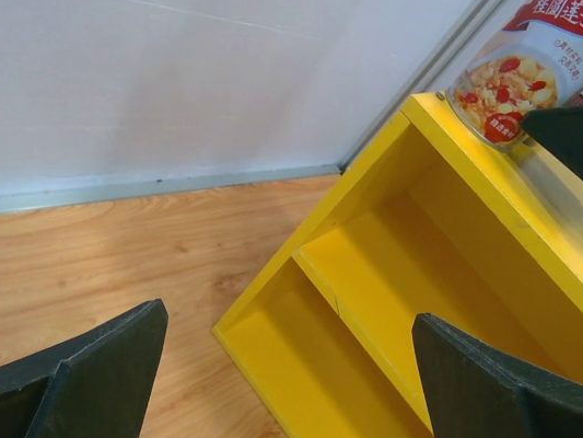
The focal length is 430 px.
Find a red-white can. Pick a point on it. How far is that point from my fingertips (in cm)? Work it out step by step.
Where the fingertips would meet: at (287, 316), depth ≈ 14.9 cm
Red-white can: at (559, 41), depth ≈ 24.2 cm
Ahead = object depth − fingertip depth = 24.2 − 14.9 = 9.3 cm
Right of the fingertips ≈ 15.5 cm
Down from the fingertips ≈ -14.6 cm
Total distance = √(ahead² + right² + down²) = √(9.3² + 15.5² + (-14.6)²) = 23.2 cm
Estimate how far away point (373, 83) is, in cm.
70.1
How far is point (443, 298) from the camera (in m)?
0.443
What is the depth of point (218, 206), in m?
0.625
